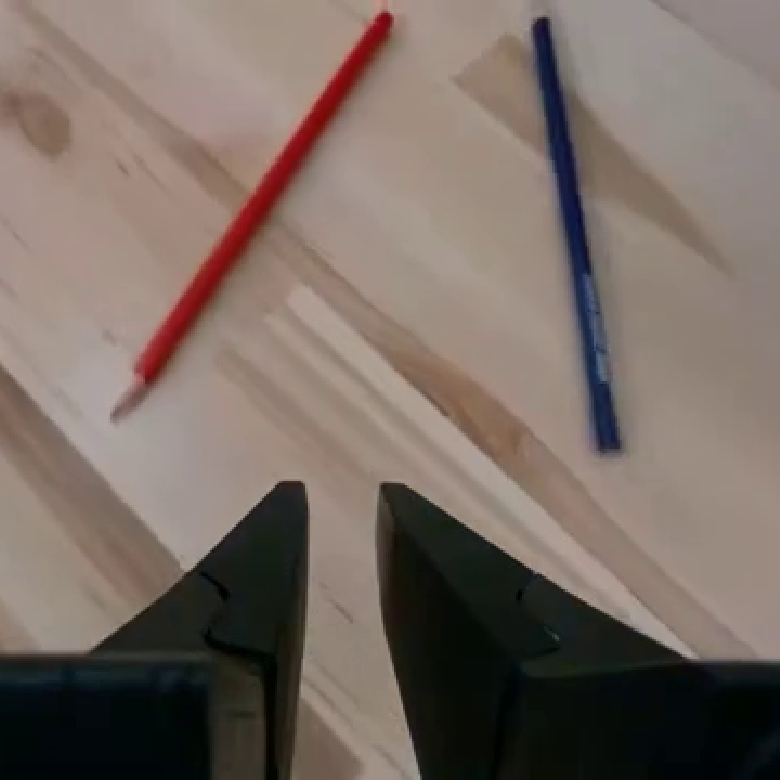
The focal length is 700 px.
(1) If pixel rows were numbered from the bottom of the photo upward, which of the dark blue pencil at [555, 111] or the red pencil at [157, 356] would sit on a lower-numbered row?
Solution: the red pencil
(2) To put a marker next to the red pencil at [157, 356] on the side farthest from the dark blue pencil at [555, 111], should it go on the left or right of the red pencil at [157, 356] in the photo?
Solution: left
